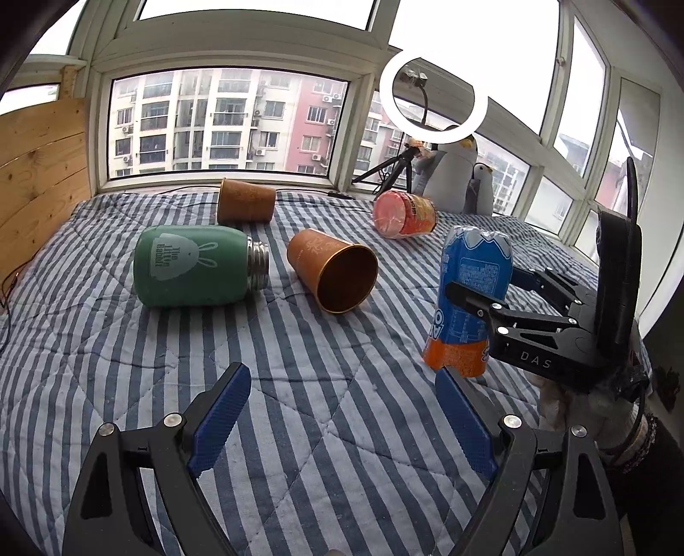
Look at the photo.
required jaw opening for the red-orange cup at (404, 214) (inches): 3.1
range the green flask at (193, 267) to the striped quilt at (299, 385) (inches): 4.9
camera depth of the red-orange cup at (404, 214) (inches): 15.8
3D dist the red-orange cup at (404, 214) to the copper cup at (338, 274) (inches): 7.5
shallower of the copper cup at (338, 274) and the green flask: green flask
